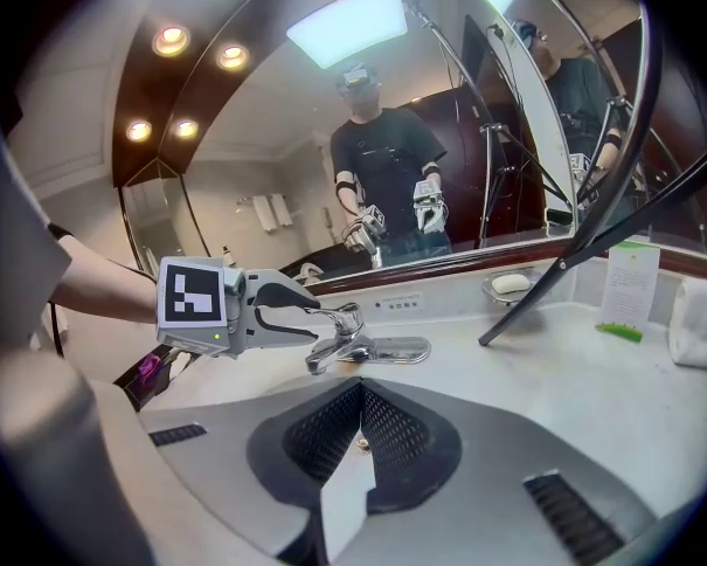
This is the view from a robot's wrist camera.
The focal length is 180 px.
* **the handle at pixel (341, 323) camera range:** 30.1 centimetres
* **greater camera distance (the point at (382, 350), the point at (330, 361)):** the point at (382, 350)
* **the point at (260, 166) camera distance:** 160.0 centimetres
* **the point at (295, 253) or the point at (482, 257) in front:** the point at (482, 257)
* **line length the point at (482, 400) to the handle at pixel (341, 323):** 24.0 centimetres
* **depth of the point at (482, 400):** 16.7 centimetres
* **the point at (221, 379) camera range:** 41.7 centimetres
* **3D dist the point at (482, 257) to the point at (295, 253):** 190.1 centimetres
